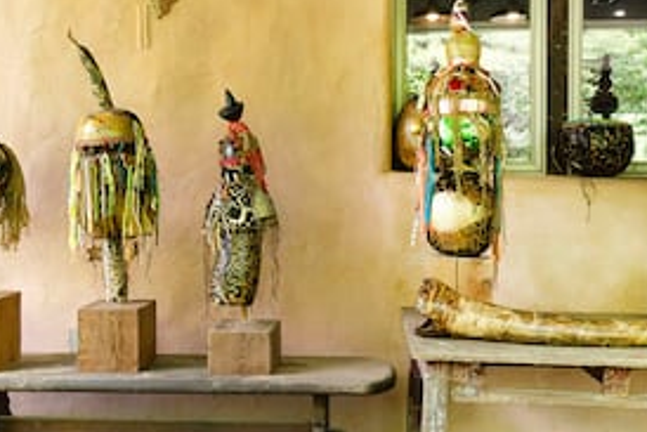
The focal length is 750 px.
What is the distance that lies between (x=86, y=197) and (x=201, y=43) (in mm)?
828

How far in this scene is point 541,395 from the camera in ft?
7.10

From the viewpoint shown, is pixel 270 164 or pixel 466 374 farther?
pixel 270 164

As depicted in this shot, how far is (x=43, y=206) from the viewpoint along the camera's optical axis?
3.15 m

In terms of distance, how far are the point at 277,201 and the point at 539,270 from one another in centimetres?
109

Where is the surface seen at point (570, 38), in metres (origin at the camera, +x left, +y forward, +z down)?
(-1.04, 3.08, -0.74)

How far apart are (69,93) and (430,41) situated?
153cm

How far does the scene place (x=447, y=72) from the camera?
233cm

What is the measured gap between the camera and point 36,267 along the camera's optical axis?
317 cm

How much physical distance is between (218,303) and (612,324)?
4.28 feet

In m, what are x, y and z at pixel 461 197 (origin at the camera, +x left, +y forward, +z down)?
(-0.43, 2.31, -0.06)

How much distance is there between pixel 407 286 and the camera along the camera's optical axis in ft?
9.99

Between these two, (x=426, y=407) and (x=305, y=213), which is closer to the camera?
(x=426, y=407)

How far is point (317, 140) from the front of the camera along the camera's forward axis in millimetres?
3043

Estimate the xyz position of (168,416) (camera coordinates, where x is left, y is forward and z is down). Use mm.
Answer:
(625, 3122, 815)

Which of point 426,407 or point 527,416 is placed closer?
point 426,407

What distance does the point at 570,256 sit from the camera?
297cm

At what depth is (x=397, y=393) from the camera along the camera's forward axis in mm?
3061

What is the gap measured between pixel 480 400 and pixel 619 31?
1.77m

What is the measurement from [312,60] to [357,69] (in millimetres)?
186

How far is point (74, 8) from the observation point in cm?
310
